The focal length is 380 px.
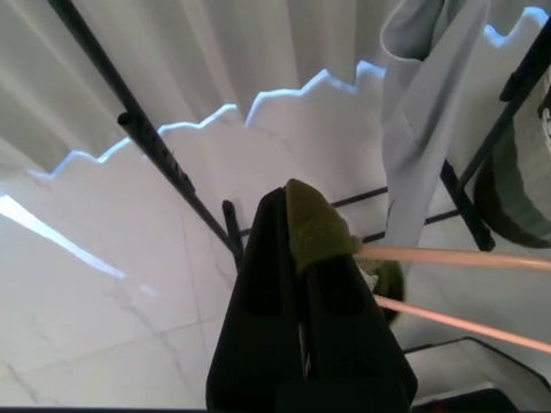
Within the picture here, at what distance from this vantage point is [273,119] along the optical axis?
1.43m

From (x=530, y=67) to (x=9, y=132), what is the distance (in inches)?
59.36

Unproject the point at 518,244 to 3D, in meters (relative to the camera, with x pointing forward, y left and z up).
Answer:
(1.116, -0.706, -0.113)

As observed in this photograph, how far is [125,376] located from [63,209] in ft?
2.24

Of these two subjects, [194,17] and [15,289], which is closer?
[194,17]

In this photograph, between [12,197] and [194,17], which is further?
[12,197]

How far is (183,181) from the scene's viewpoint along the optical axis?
2.456ft

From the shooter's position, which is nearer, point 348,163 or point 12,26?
point 12,26

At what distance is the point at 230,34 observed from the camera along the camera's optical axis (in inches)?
46.15

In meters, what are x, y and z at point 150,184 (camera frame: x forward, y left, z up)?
(1.381, 0.469, 0.084)

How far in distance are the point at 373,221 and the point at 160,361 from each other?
797 mm

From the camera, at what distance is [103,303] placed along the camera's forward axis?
3.985ft

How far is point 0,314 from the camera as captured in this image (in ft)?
4.07

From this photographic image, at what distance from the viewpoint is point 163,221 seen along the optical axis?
1.31 m

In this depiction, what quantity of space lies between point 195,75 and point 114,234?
2.099ft

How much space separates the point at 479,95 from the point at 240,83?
85.4 cm

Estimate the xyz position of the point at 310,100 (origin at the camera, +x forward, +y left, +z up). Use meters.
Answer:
(1.446, -0.133, 0.409)

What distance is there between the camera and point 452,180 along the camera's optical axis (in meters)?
1.22

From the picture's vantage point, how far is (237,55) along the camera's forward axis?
1.25m

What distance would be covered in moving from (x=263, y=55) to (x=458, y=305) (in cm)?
101.0

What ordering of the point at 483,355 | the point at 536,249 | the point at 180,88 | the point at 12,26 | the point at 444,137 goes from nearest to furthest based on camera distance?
the point at 444,137, the point at 483,355, the point at 12,26, the point at 536,249, the point at 180,88

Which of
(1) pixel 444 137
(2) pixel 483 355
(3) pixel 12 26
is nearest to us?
(1) pixel 444 137

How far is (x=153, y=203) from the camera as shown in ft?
4.42
